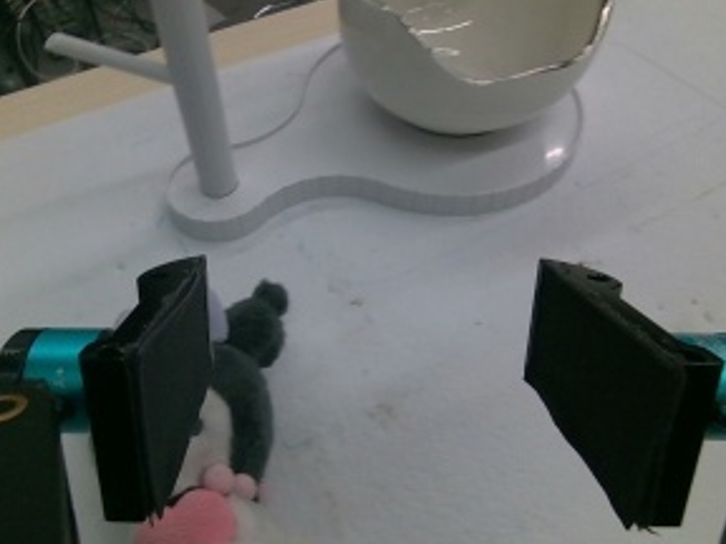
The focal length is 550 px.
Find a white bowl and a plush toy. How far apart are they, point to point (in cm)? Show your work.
White bowl: at (472, 39), depth ≈ 31.9 cm
Plush toy: at (215, 535), depth ≈ 15.7 cm
Offset in the image plane ≈ 24.3 cm
Depth offset = 31.9 − 15.7 = 16.2 cm
Total distance = √(offset in the image plane² + depth offset²) = √(24.3² + 16.2²) = 29.2 cm
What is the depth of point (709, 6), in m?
0.411
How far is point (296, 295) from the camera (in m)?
0.264
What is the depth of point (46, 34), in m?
1.457
